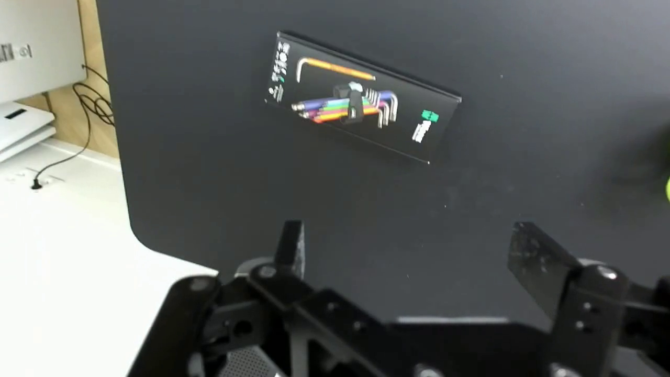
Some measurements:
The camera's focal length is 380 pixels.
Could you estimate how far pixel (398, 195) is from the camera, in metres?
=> 0.594 m
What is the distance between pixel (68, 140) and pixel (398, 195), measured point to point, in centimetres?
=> 169.8 cm
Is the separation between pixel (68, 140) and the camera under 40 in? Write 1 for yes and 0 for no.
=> 0
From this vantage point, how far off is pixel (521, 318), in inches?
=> 25.6 in
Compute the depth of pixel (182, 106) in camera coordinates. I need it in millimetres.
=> 615 mm
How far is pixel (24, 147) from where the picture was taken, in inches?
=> 61.1 in
